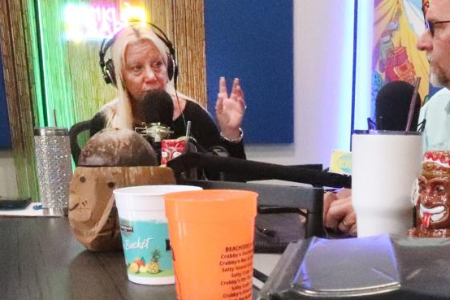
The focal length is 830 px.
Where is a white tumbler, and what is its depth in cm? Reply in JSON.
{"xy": [384, 180], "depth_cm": 116.6}
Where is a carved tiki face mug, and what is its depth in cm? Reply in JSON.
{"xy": [446, 193], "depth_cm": 104.8}
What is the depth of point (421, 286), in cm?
65.3
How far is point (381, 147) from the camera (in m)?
1.14
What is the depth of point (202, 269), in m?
1.03
